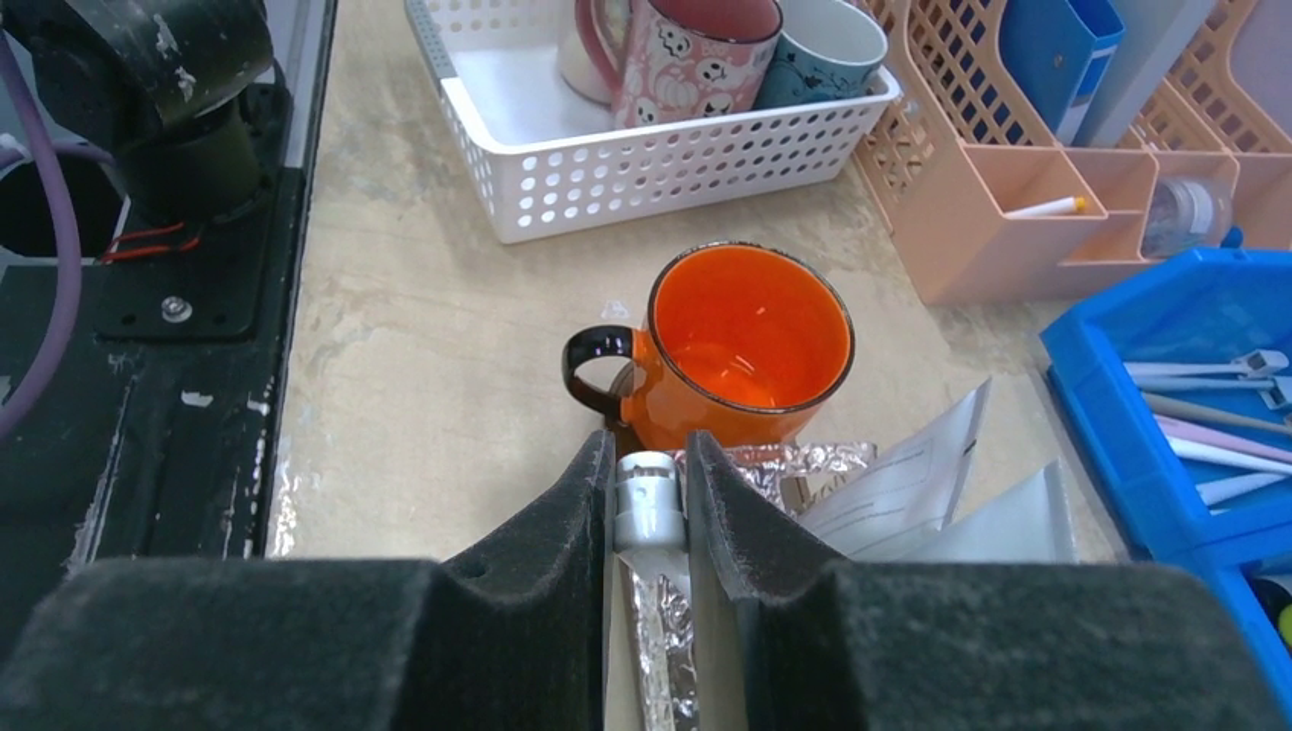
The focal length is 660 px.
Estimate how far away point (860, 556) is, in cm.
19.9
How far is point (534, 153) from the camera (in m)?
0.346
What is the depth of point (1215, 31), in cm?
55.7
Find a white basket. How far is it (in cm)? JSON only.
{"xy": [572, 175], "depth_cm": 37.7}
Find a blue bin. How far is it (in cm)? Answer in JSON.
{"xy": [1199, 311], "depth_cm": 41.6}
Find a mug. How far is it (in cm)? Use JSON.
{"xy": [742, 346], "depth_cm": 34.4}
